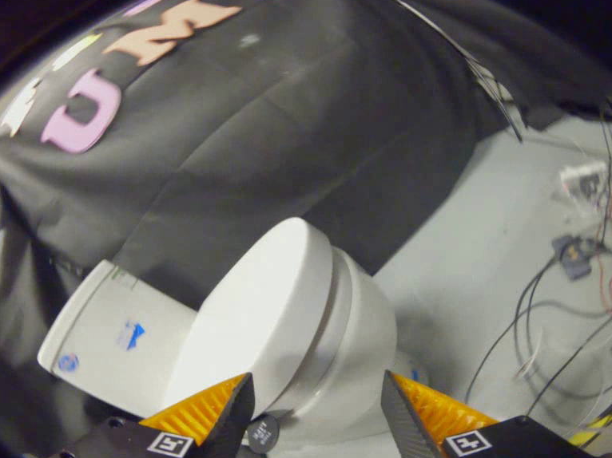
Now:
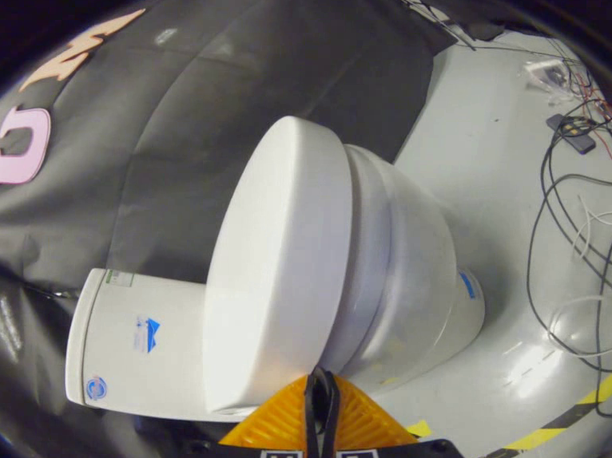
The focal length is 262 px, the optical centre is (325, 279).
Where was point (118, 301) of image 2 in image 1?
[116, 298]
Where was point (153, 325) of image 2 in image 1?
[139, 330]
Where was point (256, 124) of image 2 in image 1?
[287, 184]
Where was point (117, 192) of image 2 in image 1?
[149, 200]
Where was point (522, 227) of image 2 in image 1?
[484, 342]
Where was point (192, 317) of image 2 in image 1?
[176, 339]
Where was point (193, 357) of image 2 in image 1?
[161, 369]
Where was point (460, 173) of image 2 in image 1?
[450, 276]
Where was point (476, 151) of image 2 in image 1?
[473, 258]
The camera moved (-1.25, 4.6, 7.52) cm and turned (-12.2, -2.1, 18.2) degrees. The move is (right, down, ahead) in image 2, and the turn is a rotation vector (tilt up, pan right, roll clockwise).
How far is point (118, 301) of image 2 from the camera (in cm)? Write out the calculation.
Same point in image 1: (116, 298)
Lens distortion: too large to triangulate
Depth by eye ≈ 40.9 cm
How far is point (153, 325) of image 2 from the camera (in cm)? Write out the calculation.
Same point in image 1: (139, 330)
Lens distortion: too large to triangulate
Depth by eye ≈ 42.4 cm
